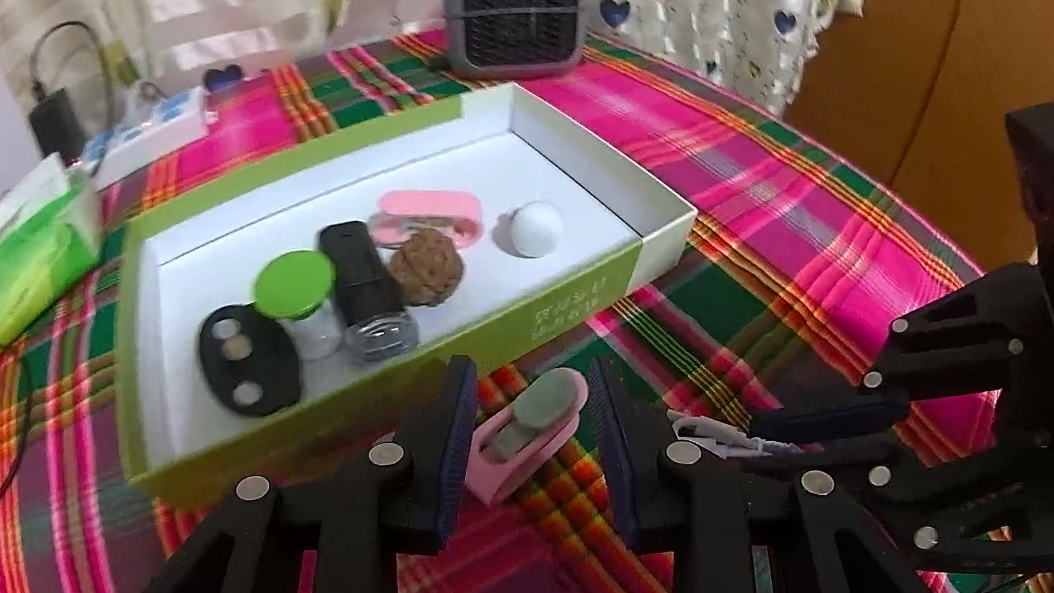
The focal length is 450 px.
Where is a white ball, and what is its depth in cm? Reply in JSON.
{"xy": [538, 226], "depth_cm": 19.6}
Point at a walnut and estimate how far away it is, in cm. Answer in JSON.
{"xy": [428, 265], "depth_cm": 17.1}
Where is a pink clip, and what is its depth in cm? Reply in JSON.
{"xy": [489, 480], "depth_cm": 11.7}
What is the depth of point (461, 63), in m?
0.34
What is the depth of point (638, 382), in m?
0.16
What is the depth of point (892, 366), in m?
0.12
